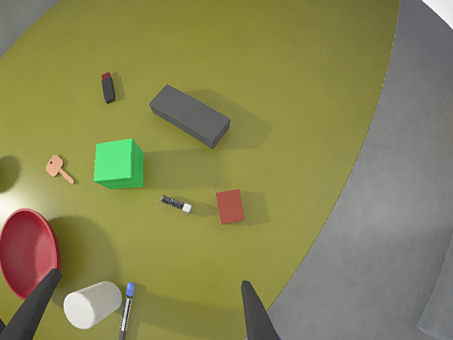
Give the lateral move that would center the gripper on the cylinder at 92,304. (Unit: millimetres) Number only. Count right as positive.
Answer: -60
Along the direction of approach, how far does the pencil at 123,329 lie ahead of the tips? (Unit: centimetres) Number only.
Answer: 2.8
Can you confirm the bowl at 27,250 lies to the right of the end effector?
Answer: no
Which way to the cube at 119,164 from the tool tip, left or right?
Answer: left
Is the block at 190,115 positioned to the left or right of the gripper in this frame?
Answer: right
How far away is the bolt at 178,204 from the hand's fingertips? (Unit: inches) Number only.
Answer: 4.6
